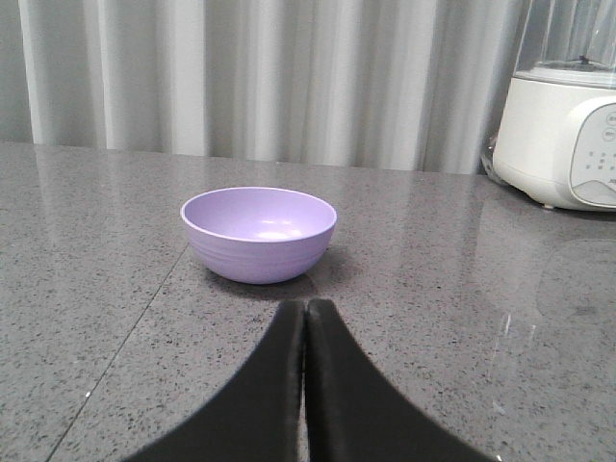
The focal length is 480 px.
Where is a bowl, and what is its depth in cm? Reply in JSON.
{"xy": [294, 228], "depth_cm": 46.7}
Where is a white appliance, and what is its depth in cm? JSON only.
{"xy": [554, 149], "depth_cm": 61.9}
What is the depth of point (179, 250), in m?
0.465
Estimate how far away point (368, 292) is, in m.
0.413
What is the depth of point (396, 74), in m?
0.812
